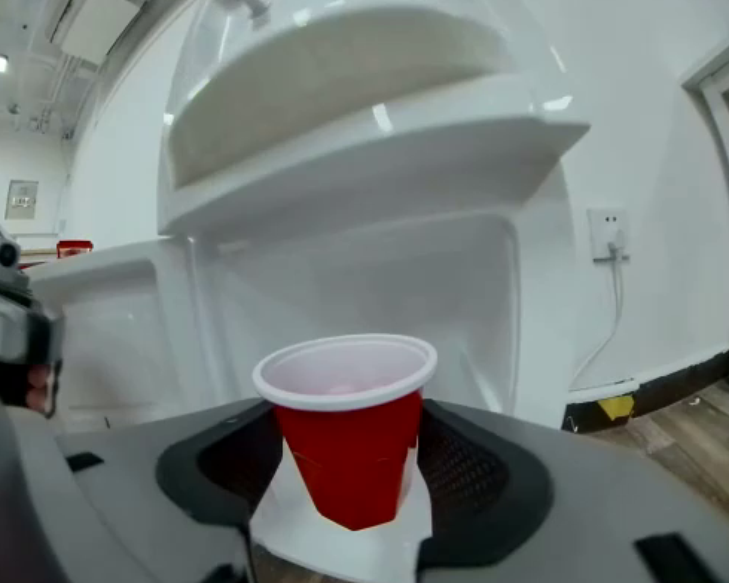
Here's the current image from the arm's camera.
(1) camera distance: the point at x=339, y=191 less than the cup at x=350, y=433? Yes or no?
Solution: No.
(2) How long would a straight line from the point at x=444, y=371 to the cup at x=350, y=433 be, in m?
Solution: 0.257 m.
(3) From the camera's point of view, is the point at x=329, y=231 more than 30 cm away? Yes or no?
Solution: No.
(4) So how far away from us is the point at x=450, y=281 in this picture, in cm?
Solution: 26.6 cm.
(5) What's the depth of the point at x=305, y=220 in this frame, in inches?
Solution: 5.6 in.
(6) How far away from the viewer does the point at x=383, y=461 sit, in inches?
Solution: 2.8 in.
